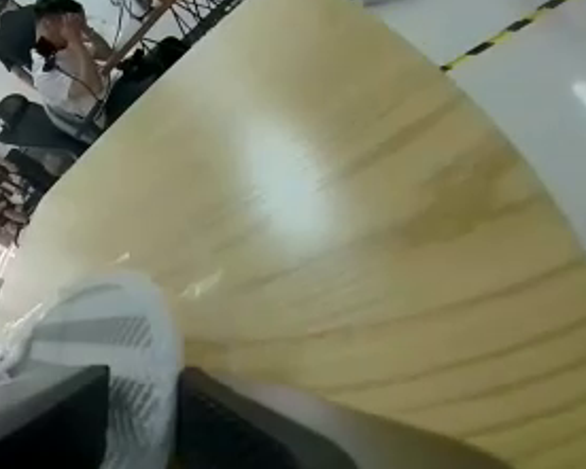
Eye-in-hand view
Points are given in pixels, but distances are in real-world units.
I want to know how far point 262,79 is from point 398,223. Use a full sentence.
The real-world distance between point 262,79 and point 398,223 is approximately 6.4 inches.
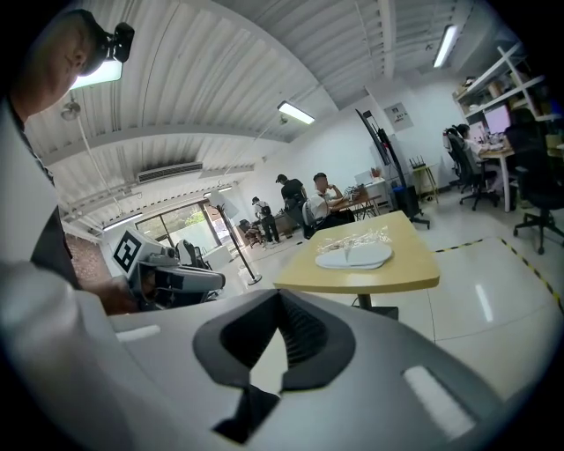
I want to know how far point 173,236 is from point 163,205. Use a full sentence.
The real-world distance between point 173,236 and point 163,205 is approximately 46.4 inches.
